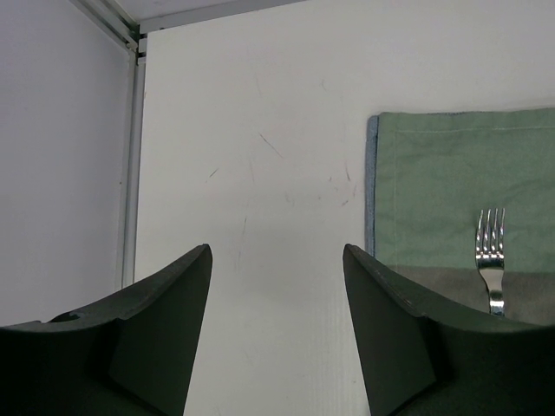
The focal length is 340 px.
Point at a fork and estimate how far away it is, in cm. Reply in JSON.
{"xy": [490, 257], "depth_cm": 31.9}
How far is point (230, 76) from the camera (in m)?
0.427
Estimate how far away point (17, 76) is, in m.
0.355
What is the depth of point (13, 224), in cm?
34.6
